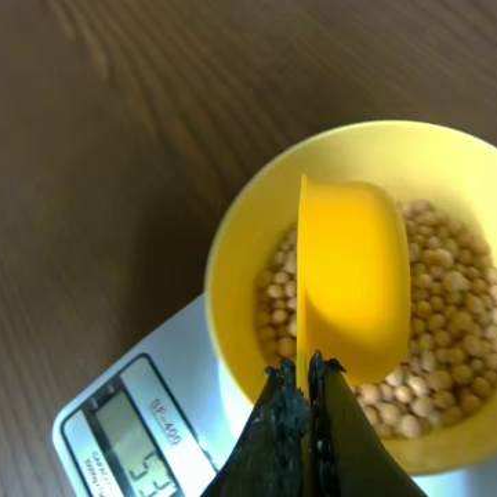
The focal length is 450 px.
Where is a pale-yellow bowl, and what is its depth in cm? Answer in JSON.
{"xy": [430, 163], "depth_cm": 17.0}
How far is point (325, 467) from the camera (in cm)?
6.7
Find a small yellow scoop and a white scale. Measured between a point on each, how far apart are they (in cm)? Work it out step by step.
Small yellow scoop: at (354, 260), depth ≈ 11.2 cm
White scale: at (148, 428), depth ≈ 20.0 cm
Gap in the image plane ≈ 11.2 cm
Depth gap = 20.0 - 11.2 = 8.8 cm
Total distance = sqrt(gap in the image plane^2 + depth gap^2) = sqrt(11.2^2 + 8.8^2) = 14.2 cm
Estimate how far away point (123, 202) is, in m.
0.28
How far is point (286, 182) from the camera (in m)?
0.17
